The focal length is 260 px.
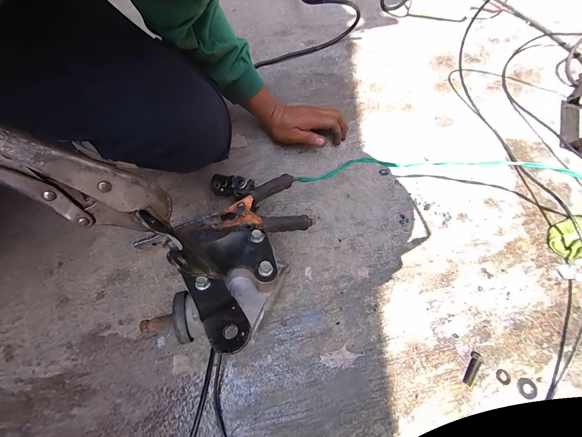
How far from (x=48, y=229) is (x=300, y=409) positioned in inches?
20.19

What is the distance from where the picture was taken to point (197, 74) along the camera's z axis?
12.92 inches

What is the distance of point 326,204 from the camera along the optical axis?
1.557 feet

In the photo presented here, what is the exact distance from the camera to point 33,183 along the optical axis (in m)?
0.195

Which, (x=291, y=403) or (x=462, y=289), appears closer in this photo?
(x=291, y=403)

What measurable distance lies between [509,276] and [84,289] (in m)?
0.709

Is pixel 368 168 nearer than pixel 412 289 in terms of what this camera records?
No

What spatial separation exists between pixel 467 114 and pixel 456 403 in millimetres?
548

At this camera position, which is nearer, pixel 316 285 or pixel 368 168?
pixel 316 285

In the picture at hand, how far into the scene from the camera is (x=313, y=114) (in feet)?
1.551

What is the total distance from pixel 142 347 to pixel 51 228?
272mm

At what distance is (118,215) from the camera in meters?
0.236

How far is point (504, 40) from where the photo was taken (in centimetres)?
65.8

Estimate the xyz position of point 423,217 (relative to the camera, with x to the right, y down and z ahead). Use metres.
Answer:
(0.246, -0.002, 0.477)

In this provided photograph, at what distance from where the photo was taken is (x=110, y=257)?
0.435 metres

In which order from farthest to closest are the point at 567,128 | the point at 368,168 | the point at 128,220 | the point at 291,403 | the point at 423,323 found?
the point at 567,128, the point at 368,168, the point at 423,323, the point at 291,403, the point at 128,220

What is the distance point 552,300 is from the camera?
43.7cm

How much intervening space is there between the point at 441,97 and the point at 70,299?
2.690 ft

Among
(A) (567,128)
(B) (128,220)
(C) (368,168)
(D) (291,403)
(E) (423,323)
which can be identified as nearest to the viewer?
(B) (128,220)

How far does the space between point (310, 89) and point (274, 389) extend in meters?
0.576

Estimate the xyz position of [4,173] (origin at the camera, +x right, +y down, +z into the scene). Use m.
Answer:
(-0.204, -0.032, 0.183)

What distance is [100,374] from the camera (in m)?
0.377

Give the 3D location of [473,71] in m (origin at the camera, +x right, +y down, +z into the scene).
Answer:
(0.424, -0.340, 0.598)
